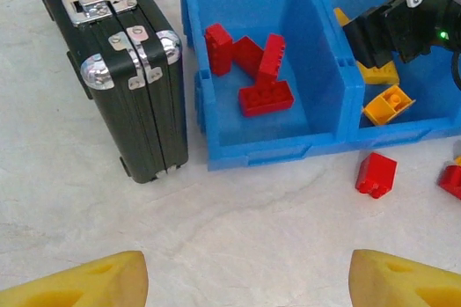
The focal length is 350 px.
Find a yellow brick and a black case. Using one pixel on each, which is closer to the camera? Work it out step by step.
Yellow brick: pixel (387, 105), depth ≈ 42.5 cm
Black case: pixel (123, 44), depth ≈ 20.9 cm
Compare the depths: 20.9 < 42.5
Closer: black case
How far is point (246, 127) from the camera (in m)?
0.435
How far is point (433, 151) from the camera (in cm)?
45.5
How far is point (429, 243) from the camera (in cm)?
39.8
